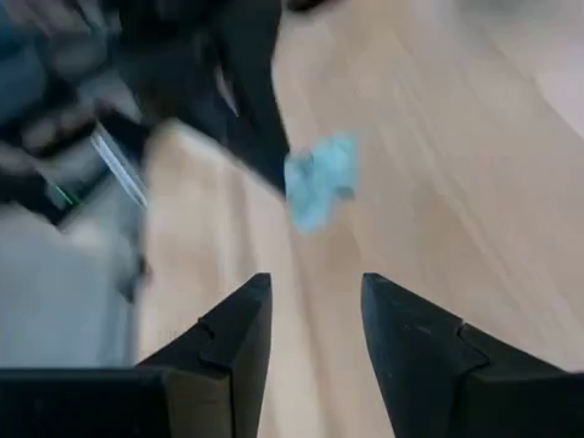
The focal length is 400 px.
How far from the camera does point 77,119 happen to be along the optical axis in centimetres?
16.5

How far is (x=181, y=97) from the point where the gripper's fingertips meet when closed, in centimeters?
9.6

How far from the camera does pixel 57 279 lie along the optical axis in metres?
2.857

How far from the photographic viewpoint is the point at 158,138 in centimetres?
59.5

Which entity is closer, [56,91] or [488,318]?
[56,91]

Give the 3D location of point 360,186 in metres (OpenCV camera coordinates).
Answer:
(0.051, -0.024, 0.295)

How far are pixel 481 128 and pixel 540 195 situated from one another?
0.195 ft

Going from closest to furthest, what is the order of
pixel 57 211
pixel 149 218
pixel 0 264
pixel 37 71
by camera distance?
pixel 37 71 < pixel 149 218 < pixel 57 211 < pixel 0 264

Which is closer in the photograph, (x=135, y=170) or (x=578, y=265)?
(x=578, y=265)

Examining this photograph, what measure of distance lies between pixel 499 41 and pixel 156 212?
0.410 m

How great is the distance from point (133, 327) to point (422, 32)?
0.407 meters

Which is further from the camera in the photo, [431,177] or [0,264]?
[0,264]

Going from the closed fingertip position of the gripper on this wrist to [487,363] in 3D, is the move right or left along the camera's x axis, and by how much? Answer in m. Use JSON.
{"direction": "right", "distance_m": 0.024}

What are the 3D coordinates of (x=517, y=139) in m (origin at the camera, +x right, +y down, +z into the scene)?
(0.131, -0.046, 0.233)

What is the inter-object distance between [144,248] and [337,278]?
0.982ft

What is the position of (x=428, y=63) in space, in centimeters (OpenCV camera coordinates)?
(10.2, -11.6, 29.7)

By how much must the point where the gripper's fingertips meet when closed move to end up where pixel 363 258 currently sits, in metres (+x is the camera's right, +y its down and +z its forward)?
(0.042, 0.008, 0.161)

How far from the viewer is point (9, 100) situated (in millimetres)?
138

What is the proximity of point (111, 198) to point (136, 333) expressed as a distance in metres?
0.300

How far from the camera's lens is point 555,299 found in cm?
19.2

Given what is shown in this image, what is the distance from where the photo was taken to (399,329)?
8.0 cm

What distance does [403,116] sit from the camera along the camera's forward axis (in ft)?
0.966

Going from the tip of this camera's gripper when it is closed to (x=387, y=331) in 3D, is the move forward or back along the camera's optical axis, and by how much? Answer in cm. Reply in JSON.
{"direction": "back", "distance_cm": 2.3}

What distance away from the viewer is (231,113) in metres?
0.164

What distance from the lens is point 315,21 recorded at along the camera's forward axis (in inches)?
16.80

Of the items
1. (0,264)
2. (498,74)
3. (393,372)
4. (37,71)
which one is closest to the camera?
(393,372)

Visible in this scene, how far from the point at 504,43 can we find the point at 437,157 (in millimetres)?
87
